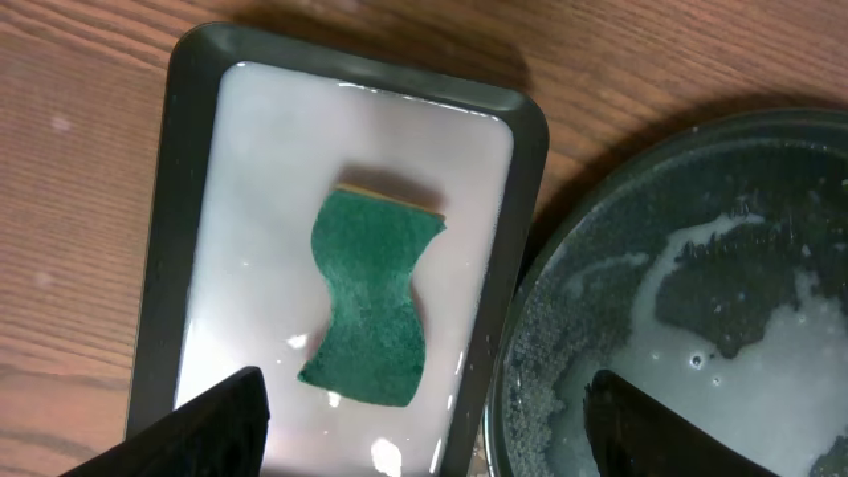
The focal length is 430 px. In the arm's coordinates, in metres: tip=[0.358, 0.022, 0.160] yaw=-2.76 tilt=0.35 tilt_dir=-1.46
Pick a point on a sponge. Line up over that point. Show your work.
Sponge: pixel (375, 231)
Spot straight below the gripper: (400, 270)
Gap right in the image ≈ -0.013 m
Gap up in the image ≈ 0.021 m
Image right, in the arm's axes = (cos(yaw), sin(yaw)) = (cos(-2.76), sin(-2.76)) = (-0.928, -0.372)
Image up, in the arm's axes = (-sin(yaw), cos(yaw)) = (0.372, -0.928)
Move = gap right * image right + gap up * image up = -0.013 * (-0.928, -0.372) + 0.021 * (0.372, -0.928) = (0.020, -0.015) m
Goal = tip + move = (0.358, 0.022) + (0.020, -0.015) = (0.378, 0.007) m
Distance to move = sqrt(0.020^2 + (-0.015)^2) = 0.025 m
Lined up before moving (within 0.02 m)? 0.025 >= 0.02, so no
